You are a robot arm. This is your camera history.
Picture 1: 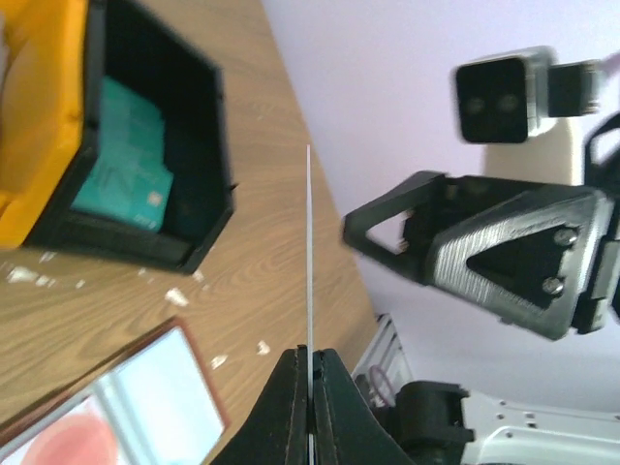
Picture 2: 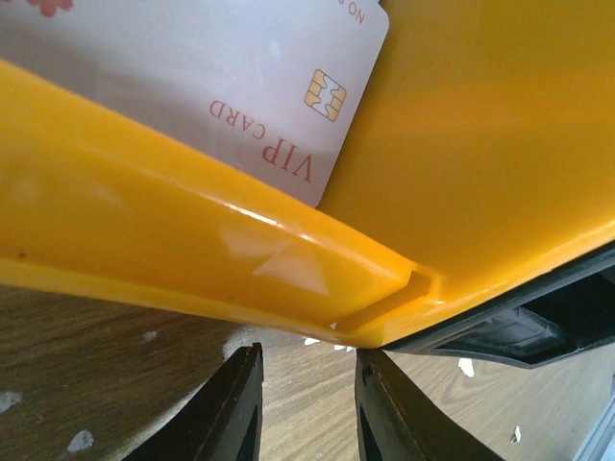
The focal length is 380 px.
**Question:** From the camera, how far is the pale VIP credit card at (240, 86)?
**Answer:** 7.8 cm

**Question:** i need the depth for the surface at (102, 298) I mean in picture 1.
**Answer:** 26.2 cm

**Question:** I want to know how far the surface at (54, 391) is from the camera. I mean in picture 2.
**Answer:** 7.5 cm

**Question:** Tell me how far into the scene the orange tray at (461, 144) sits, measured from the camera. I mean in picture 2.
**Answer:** 7.6 cm

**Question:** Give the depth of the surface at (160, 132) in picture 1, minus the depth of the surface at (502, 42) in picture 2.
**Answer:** 26.1 cm

